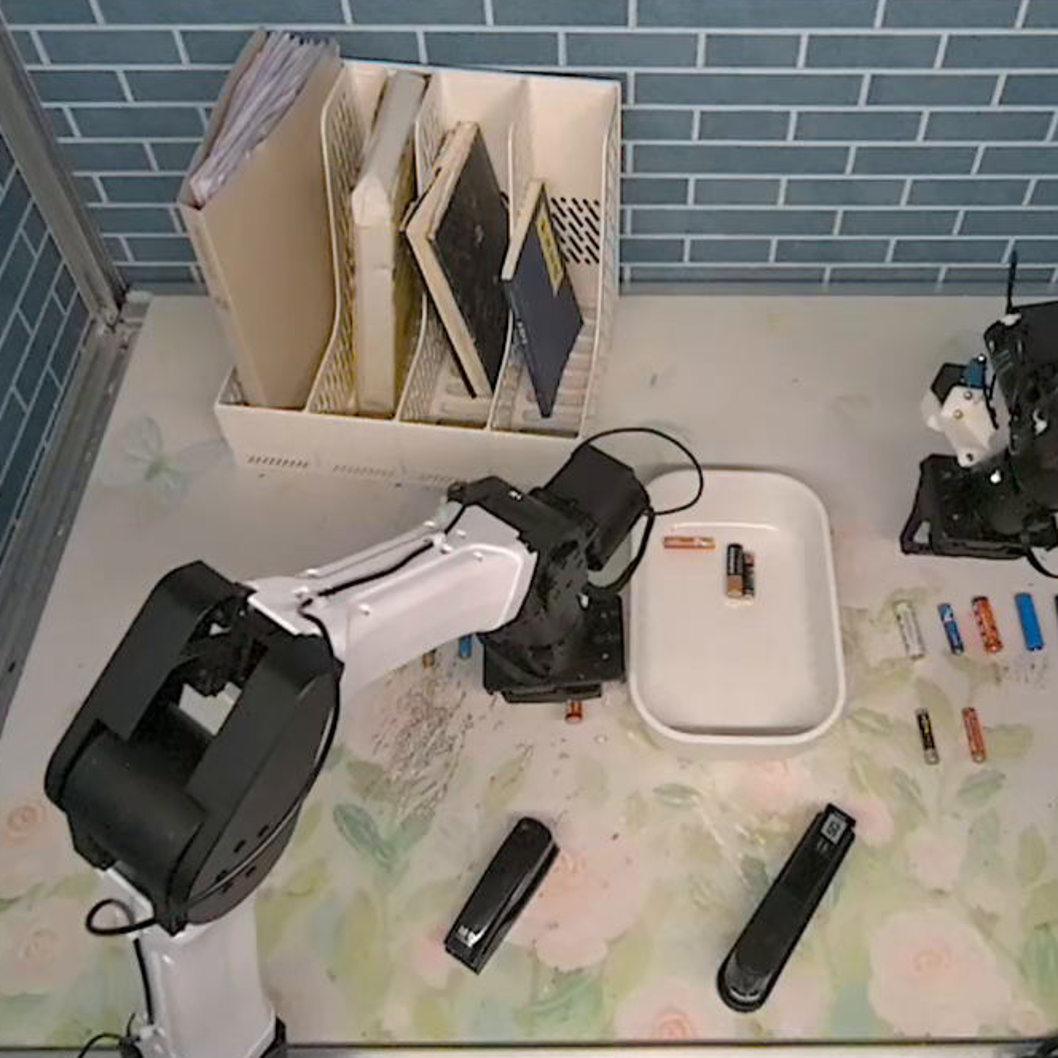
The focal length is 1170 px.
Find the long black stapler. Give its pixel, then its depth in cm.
(749, 974), 76.8 cm
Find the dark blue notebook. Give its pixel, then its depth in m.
(540, 282), 1.088 m
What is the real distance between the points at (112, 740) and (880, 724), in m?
0.618
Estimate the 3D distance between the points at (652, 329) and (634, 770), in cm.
46.0
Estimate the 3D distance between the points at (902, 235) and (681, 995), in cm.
75.7
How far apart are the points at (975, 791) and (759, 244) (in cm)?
58.4
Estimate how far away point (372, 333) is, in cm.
103.0
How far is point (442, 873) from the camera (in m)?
0.857
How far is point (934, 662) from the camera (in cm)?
97.1
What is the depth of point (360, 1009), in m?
0.801
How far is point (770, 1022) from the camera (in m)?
0.797
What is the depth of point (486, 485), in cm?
70.8
